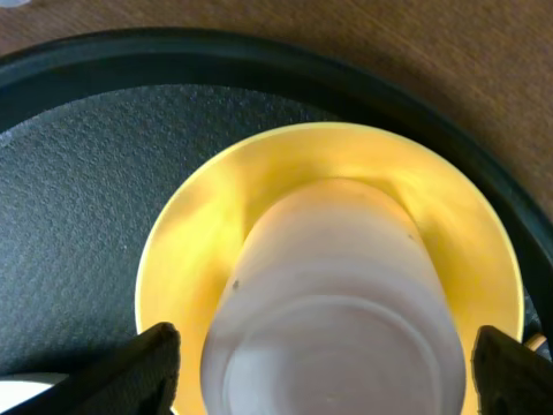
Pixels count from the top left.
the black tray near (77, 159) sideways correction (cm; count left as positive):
+10.8
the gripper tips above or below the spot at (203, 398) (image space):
above
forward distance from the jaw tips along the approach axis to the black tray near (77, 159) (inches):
3.3
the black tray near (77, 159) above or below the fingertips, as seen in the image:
above
